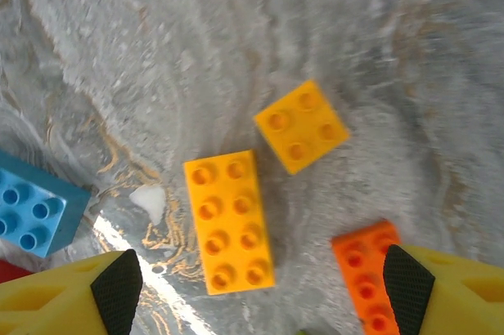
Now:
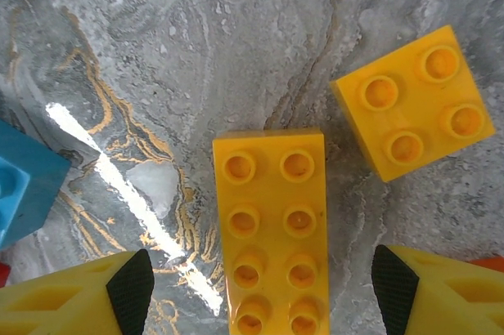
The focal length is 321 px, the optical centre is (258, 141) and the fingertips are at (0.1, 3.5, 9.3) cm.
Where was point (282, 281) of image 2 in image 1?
[238, 250]
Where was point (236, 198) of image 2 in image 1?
[201, 196]
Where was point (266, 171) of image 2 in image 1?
[217, 176]
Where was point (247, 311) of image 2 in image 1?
[217, 273]
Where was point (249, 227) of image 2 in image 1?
[211, 215]
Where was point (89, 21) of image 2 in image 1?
[99, 98]
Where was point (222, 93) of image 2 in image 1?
[189, 134]
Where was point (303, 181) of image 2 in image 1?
[241, 180]
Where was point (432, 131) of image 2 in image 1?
[311, 139]
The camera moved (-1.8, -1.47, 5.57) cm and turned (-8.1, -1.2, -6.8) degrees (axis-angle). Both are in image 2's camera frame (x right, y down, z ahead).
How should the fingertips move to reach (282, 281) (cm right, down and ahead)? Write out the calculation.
Same point in image 1: (238, 250)
Lens distortion: small
Without the rotation = (238, 250) rotated by (8.1, 1.2, 6.8) degrees = (236, 199)
Disparity in y = 199 - 281 = -82 px
Pixels from centre = 199 - 141 = 58 px
Depth = (focal length × move down - pixels from centre × move ahead) / disparity = (321 × (-1.47) - 58 × 5.57) / (-82) = (-471.87 - 323.06) / (-82) = -794.93 / (-82) = 9.7 cm
Right of the camera = (x - centre x) × depth / focal length = (282 - 258) × 9.7 / 321 = 0.7 cm
Down from the camera = (y - centre y) × depth / focal length = (281 - 141) × 9.7 / 321 = 4.2 cm
From the fingertips = (right, down, depth) - fingertips = (0.7, 4.2, 9.7) - (0.1, 3.5, 9.3) = (0.6, 0.7, 0.4) cm
Would closing now pinch that exact spot? yes
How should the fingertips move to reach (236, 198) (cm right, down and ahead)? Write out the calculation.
Same point in image 1: (201, 196)
Lens distortion: small
Without the rotation = (201, 196) rotated by (8.1, 1.2, 6.8) degrees = (205, 143)
Disparity in y = 143 - 198 = -55 px
Pixels from centre = 143 - 141 = 2 px
Depth = (focal length × move down - pixels from centre × move ahead) / disparity = (321 × (-1.47) - 2 × 5.57) / (-55) = (-471.87 - 11.14) / (-55) = -483.01 / (-55) = 8.8 cm
Right of the camera = (x - centre x) × depth / focal length = (236 - 258) × 8.8 / 321 = -0.6 cm
Down from the camera = (y - centre y) × depth / focal length = (198 - 141) × 8.8 / 321 = 1.6 cm
From the fingertips = (right, down, depth) - fingertips = (-0.6, 1.6, 8.8) - (0.1, 3.5, 9.3) = (-0.7, -1.9, -0.5) cm
Would closing now pinch that exact spot? no
